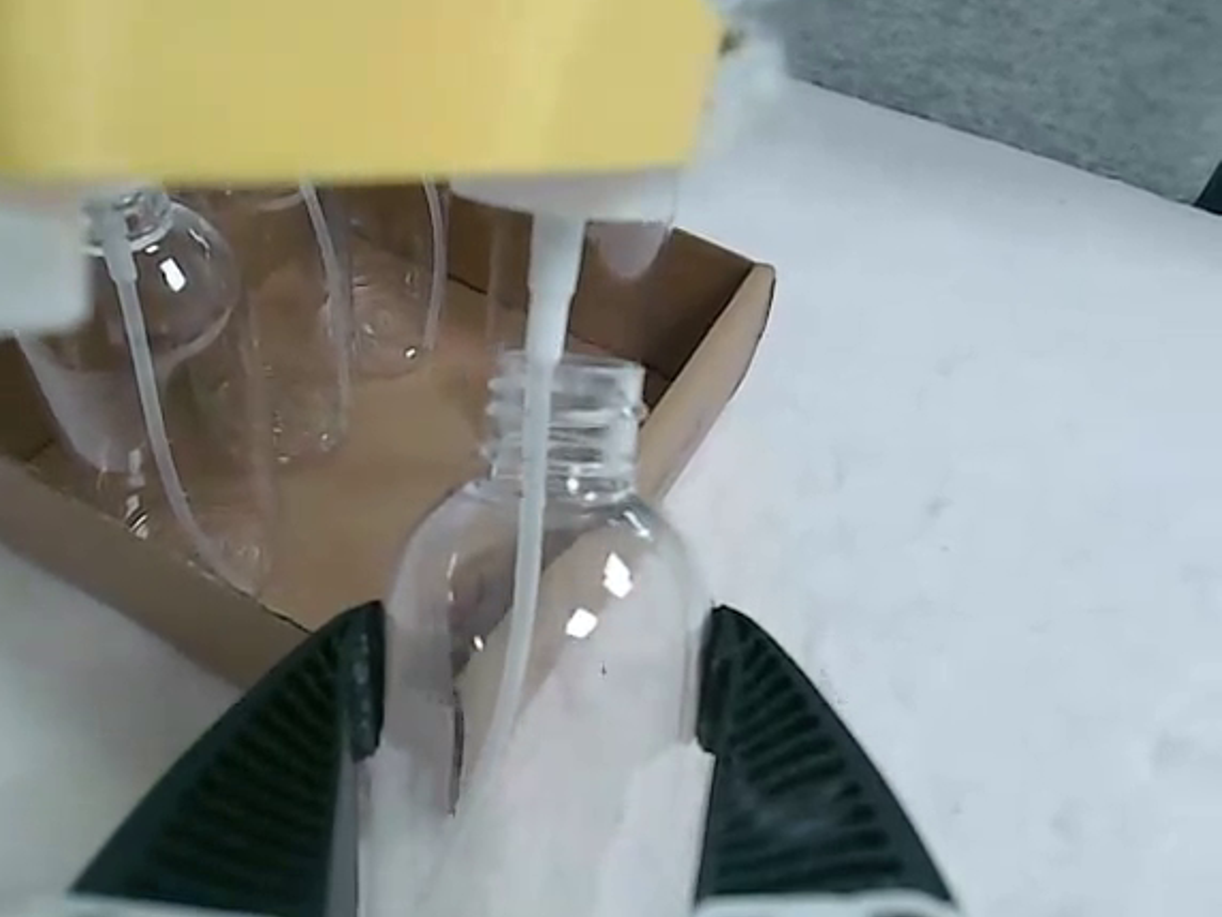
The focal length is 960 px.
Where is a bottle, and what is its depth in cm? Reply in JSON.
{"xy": [603, 753], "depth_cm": 12.7}
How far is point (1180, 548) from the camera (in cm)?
27.9
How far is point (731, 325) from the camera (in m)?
0.236
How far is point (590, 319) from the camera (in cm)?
29.8
